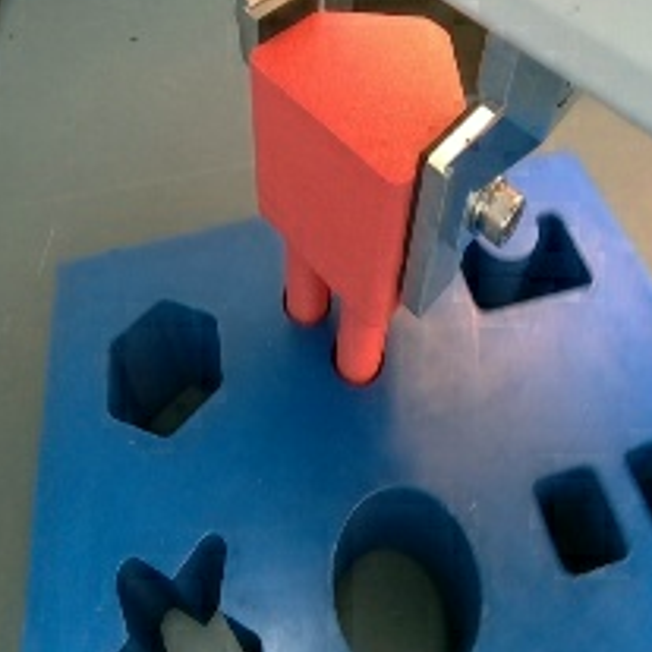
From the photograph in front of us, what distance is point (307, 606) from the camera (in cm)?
14.2

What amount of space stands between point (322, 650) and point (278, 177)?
0.098m

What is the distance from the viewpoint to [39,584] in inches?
5.67

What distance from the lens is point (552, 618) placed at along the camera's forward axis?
14.0cm

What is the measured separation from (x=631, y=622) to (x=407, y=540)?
0.233 ft

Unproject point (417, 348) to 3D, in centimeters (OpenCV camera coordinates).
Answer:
(3.3, 0.6, 17.9)

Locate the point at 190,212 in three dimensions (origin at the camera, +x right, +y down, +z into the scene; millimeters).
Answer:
(-77, -49, 278)

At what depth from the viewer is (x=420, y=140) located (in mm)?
115

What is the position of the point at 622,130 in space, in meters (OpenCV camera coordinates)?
(0.187, -0.093, 0.309)

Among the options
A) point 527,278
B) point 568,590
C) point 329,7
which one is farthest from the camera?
point 329,7

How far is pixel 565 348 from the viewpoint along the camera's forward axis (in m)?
0.179

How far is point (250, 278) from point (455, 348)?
0.080 metres

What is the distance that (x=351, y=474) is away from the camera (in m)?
0.159

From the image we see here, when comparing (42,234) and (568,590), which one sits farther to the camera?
(42,234)

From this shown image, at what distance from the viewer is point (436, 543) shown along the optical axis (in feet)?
0.561

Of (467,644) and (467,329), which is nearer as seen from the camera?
(467,644)

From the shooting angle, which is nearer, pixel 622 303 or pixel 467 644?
pixel 467 644

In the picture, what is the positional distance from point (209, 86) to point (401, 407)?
0.240 metres

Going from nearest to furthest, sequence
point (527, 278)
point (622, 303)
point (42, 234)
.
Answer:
point (622, 303)
point (527, 278)
point (42, 234)

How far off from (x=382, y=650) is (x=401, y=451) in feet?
0.194

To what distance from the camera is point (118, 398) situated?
18.0 cm

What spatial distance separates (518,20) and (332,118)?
0.174 ft

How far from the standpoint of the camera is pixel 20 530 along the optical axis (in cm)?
20.0
